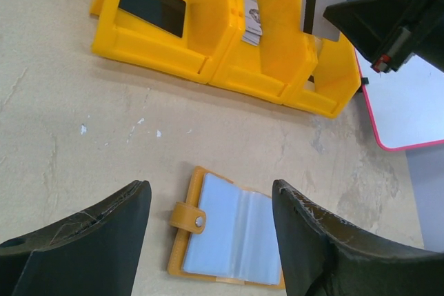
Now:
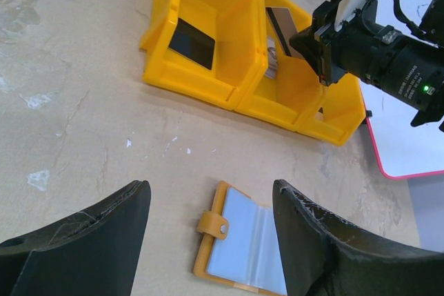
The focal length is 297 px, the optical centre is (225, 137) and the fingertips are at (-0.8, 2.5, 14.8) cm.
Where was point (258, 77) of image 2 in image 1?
[234, 44]
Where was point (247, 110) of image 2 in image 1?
[224, 82]
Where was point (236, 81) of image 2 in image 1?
[209, 49]
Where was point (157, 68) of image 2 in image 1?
[107, 37]
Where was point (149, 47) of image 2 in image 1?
[98, 11]
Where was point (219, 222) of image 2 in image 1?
[195, 214]
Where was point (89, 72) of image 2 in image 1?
[27, 45]
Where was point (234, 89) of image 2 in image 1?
[206, 59]
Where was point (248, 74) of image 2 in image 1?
[222, 41]
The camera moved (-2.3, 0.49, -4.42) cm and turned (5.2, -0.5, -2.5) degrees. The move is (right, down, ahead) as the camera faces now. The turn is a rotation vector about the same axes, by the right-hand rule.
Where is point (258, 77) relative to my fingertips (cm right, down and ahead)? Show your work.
In image 1: (234, 44)
Lens distortion: small
Corrected for the turn = (234, 44) rotated by (-5.2, 0.5, 2.5) degrees = (240, 73)
Shift in x = 240 - 258 = -18 px
Pixels from centre = 240 - 225 = 15 px
Depth = (focal length · move right - pixels from centre · move ahead) / shift = (297 · (-2.3) - 15 · (-4.42)) / (-18) = (-683.1 - (-66.3)) / (-18) = -616.8 / (-18) = 34.3 cm
Right of the camera = (x - centre x) · depth / focal length = (258 - 225) · 34.3 / 297 = 3.8 cm
Down from the camera = (y - centre y) · depth / focal length = (77 - 137) · 34.3 / 297 = -6.9 cm
Offset = (right, down, depth) - fingertips = (3.8, -6.9, 34.3) - (-0.8, 2.5, 14.8) = (4.6, -9.4, 19.5) cm
Is that point where the fingertips would close? no
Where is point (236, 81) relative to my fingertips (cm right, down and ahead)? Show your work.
In image 1: (209, 49)
Lens distortion: small
Corrected for the turn = (209, 49) rotated by (-5.2, 0.5, 2.5) degrees = (215, 77)
Shift in x = 215 - 236 = -21 px
Pixels from centre = 215 - 225 = -10 px
Depth = (focal length · move right - pixels from centre · move ahead) / shift = (297 · (-2.3) - (-10) · (-4.42)) / (-21) = (-683.1 - 44.2) / (-21) = -727.3 / (-21) = 34.6 cm
Right of the camera = (x - centre x) · depth / focal length = (236 - 225) · 34.6 / 297 = 1.3 cm
Down from the camera = (y - centre y) · depth / focal length = (81 - 137) · 34.6 / 297 = -6.5 cm
Offset = (right, down, depth) - fingertips = (1.3, -6.5, 34.6) - (-0.8, 2.5, 14.8) = (2.1, -9.0, 19.8) cm
Is that point where the fingertips would close? no
